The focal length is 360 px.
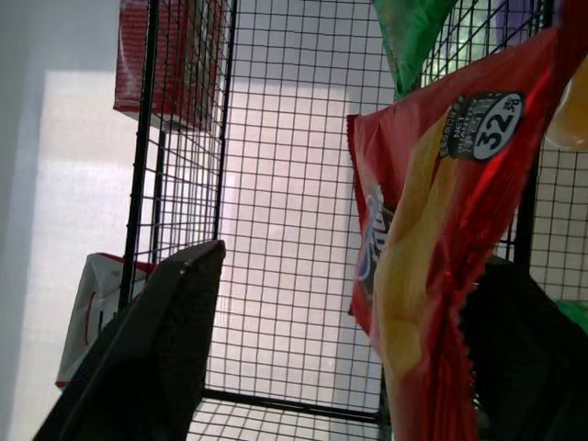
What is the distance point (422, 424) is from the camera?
6.5 centimetres

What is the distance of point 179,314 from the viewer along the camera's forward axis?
0.067 meters

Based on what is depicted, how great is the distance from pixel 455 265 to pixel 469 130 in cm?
2.4

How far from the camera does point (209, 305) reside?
0.281 ft

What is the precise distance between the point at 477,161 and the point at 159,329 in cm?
6.0

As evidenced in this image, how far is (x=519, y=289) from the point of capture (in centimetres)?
7.2

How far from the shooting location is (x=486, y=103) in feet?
0.209

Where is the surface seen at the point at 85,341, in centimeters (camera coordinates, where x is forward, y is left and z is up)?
(19.8, 11.4, -6.6)

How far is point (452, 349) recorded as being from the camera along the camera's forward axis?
0.063 meters

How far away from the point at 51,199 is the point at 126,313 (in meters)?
0.809

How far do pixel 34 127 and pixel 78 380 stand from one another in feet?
2.776

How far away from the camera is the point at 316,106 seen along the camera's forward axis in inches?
24.20

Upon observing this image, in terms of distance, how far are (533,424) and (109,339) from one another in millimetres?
76

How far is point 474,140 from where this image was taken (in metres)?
0.062

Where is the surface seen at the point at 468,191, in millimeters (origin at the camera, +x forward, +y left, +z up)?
(60, -29, 5)

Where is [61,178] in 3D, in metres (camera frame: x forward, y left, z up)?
(0.722, 0.468, 0.088)

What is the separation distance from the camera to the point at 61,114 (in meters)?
0.709
